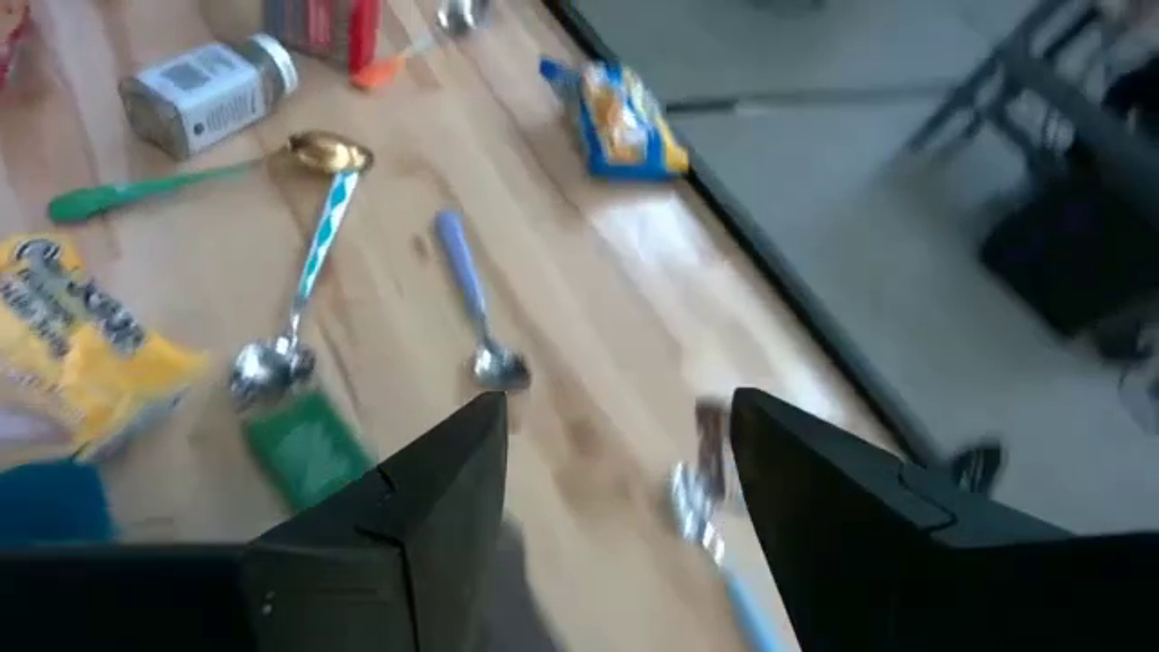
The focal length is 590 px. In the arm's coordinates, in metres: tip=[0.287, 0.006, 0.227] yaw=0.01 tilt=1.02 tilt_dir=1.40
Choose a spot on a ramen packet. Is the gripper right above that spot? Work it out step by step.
Ramen packet: at (634, 151)
Spot straight below the gripper: (466, 634)
Offset right in the picture ≈ 0.099 m
Offset up in the picture ≈ 0.374 m
Picture right, in the arm's axes = (cos(yaw), sin(yaw)) = (cos(0.01), sin(0.01)) = (1.000, 0.010)
Picture up, in the arm's axes = (-sin(yaw), cos(yaw)) = (-0.010, 1.000)
Move = offset right × picture right + offset up × picture up = 0.099 × (1.000, 0.010) + 0.374 × (-0.010, 1.000) = (0.095, 0.375) m
Target = tip + move = (0.287, 0.006) + (0.095, 0.375) = (0.382, 0.381) m
Distance to move = √(0.095² + 0.375²) = 0.387 m
Lined up (within 0.02 m)? 0.387 ≥ 0.02, so no
